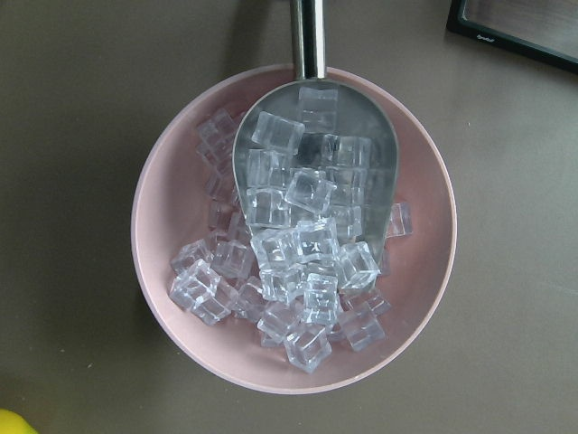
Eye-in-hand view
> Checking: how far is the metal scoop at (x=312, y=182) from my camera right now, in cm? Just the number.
25.9
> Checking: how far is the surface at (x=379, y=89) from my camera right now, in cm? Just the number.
25.7
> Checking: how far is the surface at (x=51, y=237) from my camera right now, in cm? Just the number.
32.1
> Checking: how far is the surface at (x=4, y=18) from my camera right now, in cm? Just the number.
31.1
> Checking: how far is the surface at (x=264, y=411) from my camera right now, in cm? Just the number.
35.1
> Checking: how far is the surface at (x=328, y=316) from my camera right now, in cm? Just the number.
26.8
